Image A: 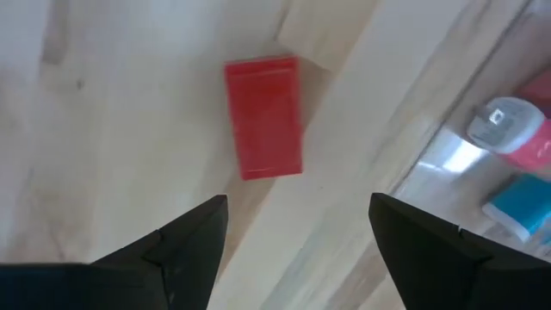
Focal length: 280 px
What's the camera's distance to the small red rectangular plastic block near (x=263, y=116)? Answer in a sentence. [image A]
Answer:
It's about 14.6cm away.
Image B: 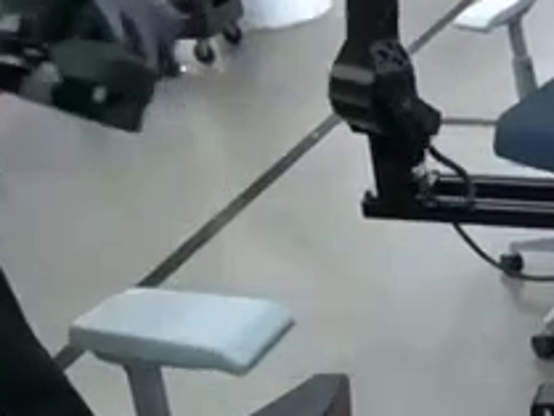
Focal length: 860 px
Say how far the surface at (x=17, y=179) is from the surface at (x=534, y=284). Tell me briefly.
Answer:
228.9cm
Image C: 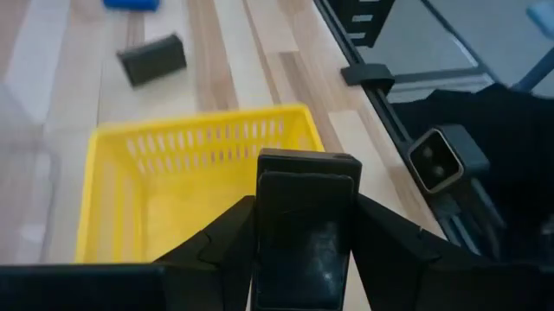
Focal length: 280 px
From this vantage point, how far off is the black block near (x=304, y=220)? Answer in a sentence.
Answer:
Its depth is about 9.3cm.
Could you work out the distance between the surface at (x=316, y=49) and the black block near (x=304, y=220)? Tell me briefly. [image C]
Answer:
~31.6cm
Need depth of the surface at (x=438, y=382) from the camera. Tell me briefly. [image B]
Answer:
Roughly 203.7cm from the viewpoint.
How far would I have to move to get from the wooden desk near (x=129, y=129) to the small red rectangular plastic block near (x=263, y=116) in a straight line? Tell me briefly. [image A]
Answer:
approx 7.5cm
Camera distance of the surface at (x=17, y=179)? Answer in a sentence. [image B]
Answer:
I'd say 380.2cm.
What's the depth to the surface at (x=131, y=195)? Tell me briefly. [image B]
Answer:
Estimated at 346.3cm.
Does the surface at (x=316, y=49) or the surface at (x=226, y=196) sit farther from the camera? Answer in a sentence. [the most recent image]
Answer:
The farther one is the surface at (x=316, y=49).
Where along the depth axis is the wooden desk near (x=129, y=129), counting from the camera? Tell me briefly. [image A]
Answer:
15.3cm from the camera.
